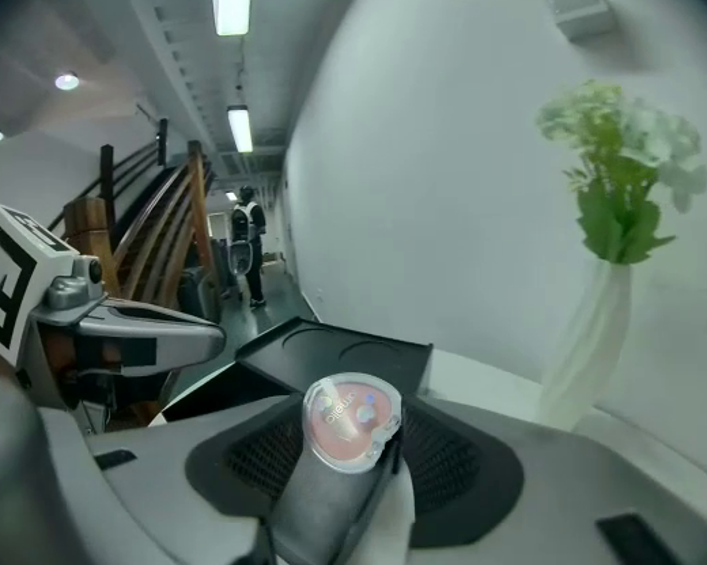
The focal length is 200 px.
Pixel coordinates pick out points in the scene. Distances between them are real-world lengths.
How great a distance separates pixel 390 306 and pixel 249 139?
3224 mm

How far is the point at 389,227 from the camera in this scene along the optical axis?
2.251ft

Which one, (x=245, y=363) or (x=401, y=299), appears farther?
(x=401, y=299)

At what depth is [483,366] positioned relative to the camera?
320mm

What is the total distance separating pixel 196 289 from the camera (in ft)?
5.897

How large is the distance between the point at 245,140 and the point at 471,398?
11.848 ft

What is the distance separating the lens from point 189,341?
0.113m

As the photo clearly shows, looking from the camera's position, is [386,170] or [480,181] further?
[386,170]

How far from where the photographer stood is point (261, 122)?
256.1 cm

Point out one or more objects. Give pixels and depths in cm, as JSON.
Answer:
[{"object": "round pink compact", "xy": [354, 423], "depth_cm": 8.8}]

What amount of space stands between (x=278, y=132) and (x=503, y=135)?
372.4 centimetres

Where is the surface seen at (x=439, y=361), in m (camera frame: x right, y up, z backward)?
(0.164, -0.148, -0.354)

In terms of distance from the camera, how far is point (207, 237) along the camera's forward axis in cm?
236.7

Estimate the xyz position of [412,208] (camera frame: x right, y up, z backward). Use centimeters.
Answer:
(16.7, 21.2, -56.2)

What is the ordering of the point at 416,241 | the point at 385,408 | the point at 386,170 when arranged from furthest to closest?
1. the point at 386,170
2. the point at 416,241
3. the point at 385,408

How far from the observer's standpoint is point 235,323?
2459 millimetres

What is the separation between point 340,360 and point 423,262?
1.299 feet

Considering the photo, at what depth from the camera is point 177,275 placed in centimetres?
162.4
